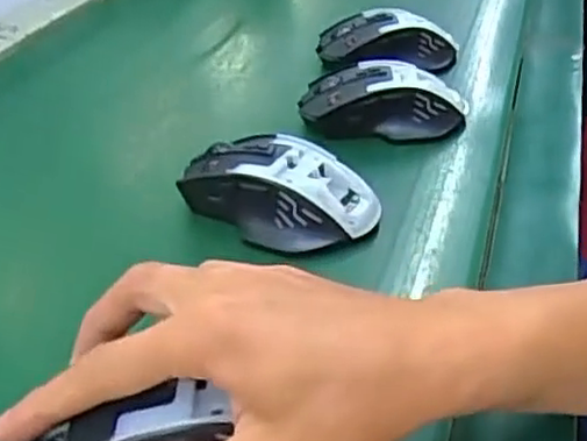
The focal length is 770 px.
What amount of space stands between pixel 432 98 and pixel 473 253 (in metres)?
0.136

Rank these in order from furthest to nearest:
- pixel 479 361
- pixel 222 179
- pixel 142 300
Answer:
pixel 222 179 > pixel 142 300 > pixel 479 361

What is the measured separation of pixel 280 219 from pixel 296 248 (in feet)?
0.060

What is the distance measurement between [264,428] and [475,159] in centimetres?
28.7

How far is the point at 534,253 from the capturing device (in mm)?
424

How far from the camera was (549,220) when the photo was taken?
435mm

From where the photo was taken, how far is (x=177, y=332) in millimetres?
276

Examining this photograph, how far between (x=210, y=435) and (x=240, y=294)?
0.049 metres

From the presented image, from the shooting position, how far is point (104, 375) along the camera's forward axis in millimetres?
284

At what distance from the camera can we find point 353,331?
26.6 cm

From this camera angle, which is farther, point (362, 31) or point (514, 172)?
point (362, 31)

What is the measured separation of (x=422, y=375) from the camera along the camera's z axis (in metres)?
0.260

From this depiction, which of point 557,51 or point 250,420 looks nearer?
point 250,420

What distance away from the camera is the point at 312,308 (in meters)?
0.275

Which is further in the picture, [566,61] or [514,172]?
[566,61]

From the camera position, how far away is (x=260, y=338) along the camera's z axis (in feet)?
0.876

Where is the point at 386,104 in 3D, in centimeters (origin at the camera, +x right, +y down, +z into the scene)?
(6.2, -7.8, 51.0)

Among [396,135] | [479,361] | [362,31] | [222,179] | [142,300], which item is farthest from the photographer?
[362,31]

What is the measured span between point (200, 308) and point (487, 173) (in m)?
0.266

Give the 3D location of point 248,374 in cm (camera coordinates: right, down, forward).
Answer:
(-1.3, 5.0, 26.7)

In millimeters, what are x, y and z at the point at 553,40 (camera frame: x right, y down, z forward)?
(233, -162, 653)

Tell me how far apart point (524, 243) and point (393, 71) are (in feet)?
0.548

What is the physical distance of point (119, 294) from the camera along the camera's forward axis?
1.065 feet
